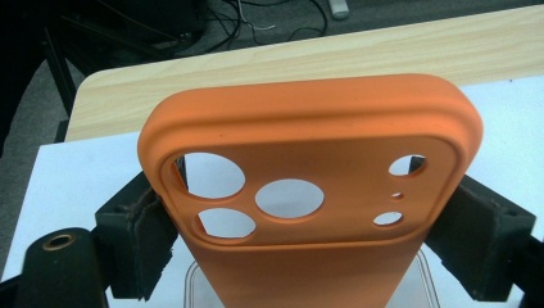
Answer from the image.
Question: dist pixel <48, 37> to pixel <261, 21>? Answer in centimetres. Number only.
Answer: 79.8

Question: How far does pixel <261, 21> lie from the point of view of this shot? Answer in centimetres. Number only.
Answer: 124.7

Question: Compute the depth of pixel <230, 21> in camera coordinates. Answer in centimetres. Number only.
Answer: 126.9

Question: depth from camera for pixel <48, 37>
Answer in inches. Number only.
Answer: 35.6

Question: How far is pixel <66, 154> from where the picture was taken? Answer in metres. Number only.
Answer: 0.240

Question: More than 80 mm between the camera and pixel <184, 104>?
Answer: no

